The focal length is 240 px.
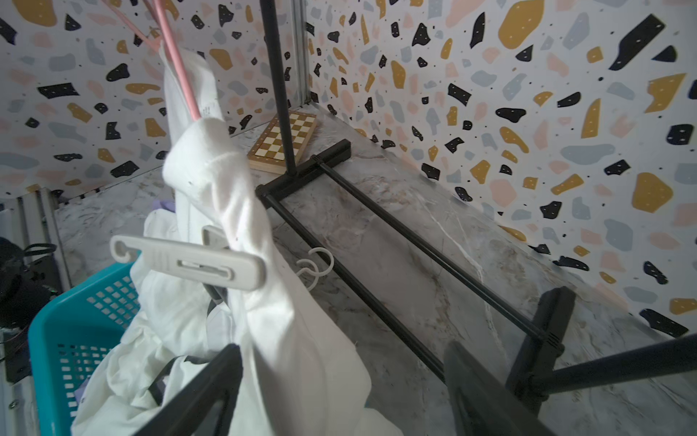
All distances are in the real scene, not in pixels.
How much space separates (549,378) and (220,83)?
906 mm

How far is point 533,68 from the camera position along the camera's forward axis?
41.4 centimetres

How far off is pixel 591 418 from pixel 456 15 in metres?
0.648

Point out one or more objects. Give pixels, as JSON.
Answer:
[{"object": "white plastic clothespin", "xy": [188, 262]}]

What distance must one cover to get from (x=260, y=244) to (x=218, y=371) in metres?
0.042

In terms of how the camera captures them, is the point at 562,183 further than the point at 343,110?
No

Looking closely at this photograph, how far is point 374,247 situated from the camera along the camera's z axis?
511 mm

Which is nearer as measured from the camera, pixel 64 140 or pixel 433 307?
pixel 433 307

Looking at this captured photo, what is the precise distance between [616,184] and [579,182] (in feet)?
0.147

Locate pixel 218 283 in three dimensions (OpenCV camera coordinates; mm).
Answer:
(-50, 25, 99)

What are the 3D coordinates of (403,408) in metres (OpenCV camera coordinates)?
(0.086, 0.254, 0.347)

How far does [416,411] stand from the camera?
0.346 meters

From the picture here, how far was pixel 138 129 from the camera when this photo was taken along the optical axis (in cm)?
62.3

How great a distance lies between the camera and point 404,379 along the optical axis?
14.53 inches

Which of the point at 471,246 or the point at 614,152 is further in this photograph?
the point at 471,246

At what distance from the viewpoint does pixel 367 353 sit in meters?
0.387

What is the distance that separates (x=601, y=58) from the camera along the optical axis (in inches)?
13.96

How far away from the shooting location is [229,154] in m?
0.106
